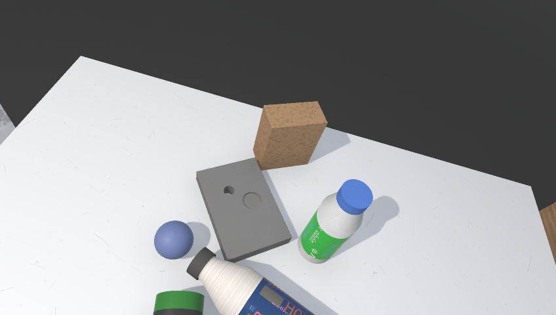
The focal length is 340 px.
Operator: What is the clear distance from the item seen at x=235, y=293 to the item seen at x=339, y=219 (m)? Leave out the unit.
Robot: 0.055
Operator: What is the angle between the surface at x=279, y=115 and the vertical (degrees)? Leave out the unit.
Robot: 90
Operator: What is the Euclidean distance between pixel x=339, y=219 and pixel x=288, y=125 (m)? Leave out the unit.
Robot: 0.127
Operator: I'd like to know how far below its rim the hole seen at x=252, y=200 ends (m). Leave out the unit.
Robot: 0.003
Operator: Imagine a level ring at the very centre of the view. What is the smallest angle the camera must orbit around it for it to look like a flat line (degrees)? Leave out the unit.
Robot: 53
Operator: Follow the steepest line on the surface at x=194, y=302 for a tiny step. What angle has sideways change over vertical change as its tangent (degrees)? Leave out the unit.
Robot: 51
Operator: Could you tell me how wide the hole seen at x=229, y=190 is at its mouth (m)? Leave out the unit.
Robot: 0.013
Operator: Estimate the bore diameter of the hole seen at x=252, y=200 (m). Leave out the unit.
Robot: 0.023
